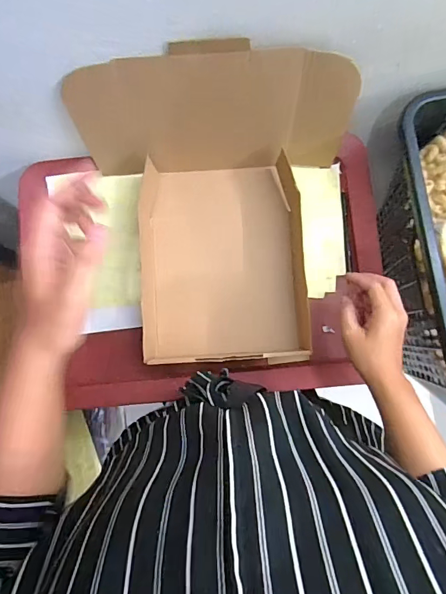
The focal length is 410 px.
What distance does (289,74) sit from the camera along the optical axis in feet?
1.493

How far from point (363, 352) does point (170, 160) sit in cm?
37.8

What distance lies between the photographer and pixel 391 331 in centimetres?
42.9

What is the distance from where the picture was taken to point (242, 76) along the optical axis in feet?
1.505

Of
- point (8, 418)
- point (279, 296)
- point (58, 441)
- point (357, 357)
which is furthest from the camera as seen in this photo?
point (279, 296)

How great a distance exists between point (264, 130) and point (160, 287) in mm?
261

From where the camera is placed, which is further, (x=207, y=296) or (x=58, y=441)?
(x=207, y=296)

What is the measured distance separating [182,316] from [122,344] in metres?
0.100

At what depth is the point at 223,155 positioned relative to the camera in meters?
0.595

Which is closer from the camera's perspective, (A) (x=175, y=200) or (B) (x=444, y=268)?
(B) (x=444, y=268)

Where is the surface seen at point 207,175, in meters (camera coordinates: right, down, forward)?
(-0.023, -0.182, 0.616)

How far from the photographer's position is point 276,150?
581 millimetres

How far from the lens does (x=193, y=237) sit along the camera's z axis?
0.613 meters

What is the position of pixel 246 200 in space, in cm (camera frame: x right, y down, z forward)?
(3.5, -14.3, 61.1)

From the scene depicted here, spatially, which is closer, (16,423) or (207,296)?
(16,423)

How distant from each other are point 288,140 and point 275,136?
1.9 centimetres

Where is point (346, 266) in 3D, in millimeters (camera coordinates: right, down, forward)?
(179, -45, 596)

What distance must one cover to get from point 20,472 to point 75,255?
158mm

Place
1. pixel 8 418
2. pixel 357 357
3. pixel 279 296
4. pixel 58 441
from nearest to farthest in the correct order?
1. pixel 8 418
2. pixel 58 441
3. pixel 357 357
4. pixel 279 296

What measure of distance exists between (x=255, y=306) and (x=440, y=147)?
1.030 feet

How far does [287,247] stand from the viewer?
0.601m

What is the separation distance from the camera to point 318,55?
0.434 metres

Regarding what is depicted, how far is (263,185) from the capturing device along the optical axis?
2.001 ft
